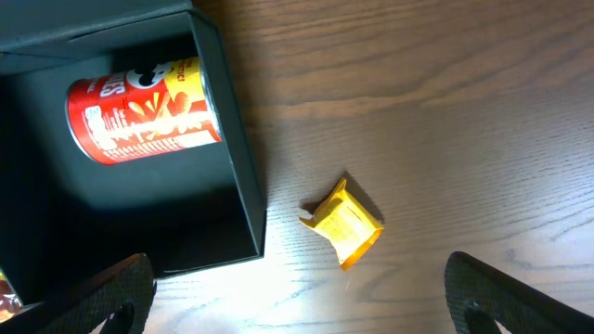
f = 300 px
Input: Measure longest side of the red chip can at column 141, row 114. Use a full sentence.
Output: Physically, the red chip can at column 141, row 114 is about 0.099 meters in length.
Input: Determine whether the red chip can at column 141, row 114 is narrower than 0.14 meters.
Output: yes
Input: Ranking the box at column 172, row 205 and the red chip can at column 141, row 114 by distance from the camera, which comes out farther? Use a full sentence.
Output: Of the two, the box at column 172, row 205 and the red chip can at column 141, row 114, the farther is the box.
